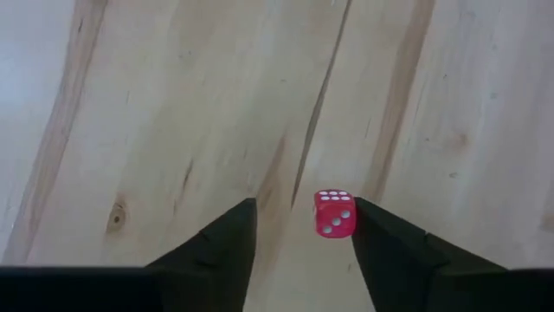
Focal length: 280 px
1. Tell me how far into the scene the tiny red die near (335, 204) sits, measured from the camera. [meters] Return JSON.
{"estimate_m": 0.10}
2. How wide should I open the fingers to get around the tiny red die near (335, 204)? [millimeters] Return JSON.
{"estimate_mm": 14}
